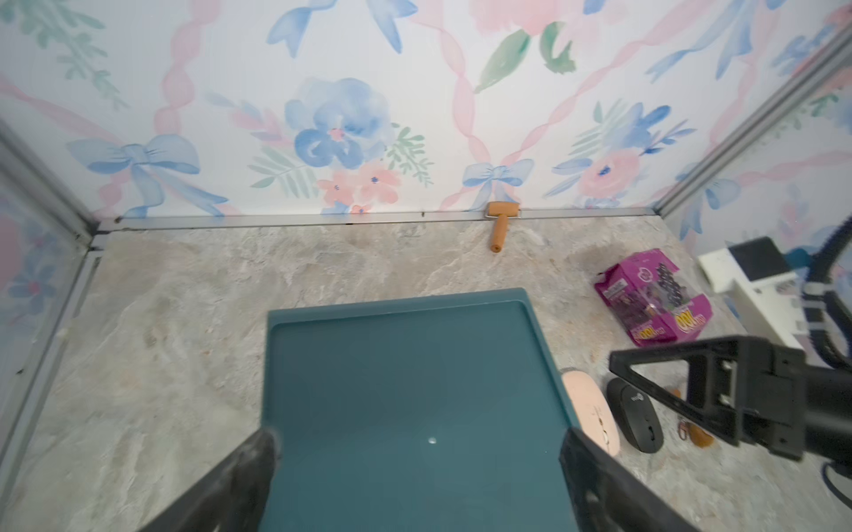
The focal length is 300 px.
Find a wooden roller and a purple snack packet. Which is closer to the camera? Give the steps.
Wooden roller: at (501, 209), depth ≈ 60.7 cm
Purple snack packet: at (664, 313), depth ≈ 48.3 cm
Depths: 48.3 < 60.7
Closer: purple snack packet
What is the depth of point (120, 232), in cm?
44.0
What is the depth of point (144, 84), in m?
0.35
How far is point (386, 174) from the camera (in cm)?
52.1
